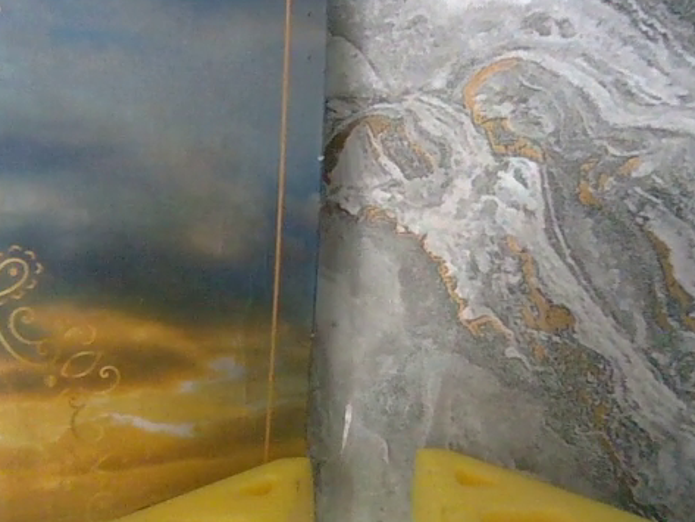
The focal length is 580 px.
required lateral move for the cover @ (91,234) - left
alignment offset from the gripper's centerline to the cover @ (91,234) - 43mm left and 38mm up
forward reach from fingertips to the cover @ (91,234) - 14mm
